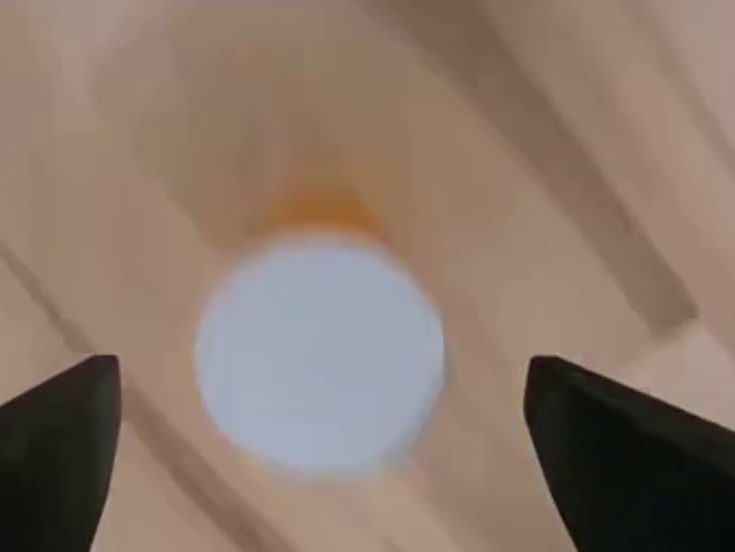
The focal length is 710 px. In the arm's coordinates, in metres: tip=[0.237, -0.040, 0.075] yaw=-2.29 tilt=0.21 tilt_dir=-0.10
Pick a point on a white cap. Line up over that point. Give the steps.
White cap: at (321, 334)
Going straight down, the gripper lands at: (337, 346)
Gap right in the image ≈ -0.003 m
Gap up in the image ≈ 0.002 m
Image right, in the arm's axes = (cos(yaw), sin(yaw)) = (cos(-2.29), sin(-2.29)) = (-0.659, -0.752)
Image up, in the arm's axes = (-sin(yaw), cos(yaw)) = (0.752, -0.659)
Move = gap right · image right + gap up · image up = -0.003 · (-0.659, -0.752) + 0.002 · (0.752, -0.659) = (0.003, 0.001) m
New position = tip + move = (0.237, -0.040) + (0.003, 0.001) = (0.240, -0.039) m
Distance to move = √(0.003² + 0.001²) = 0.003 m
Already lined up (within 0.02 m)? 0.003 < 0.02, so yes
